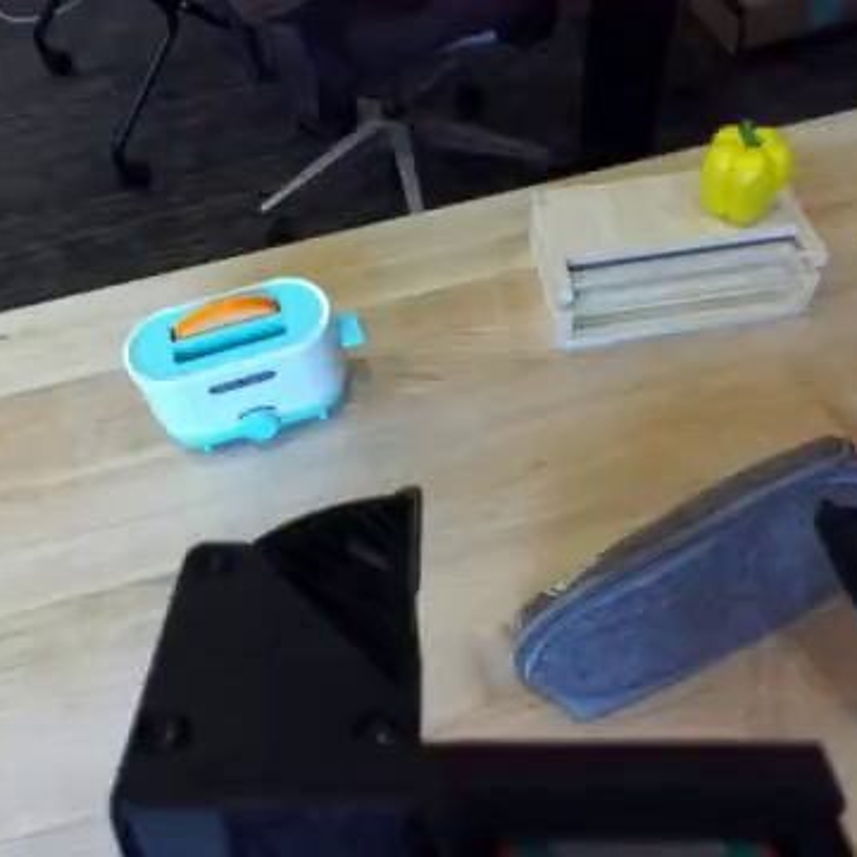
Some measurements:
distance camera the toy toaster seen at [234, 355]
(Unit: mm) Approx. 548 mm
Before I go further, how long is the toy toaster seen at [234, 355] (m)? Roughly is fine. Approx. 0.14 m
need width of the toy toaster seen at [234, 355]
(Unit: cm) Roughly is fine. Approx. 10 cm
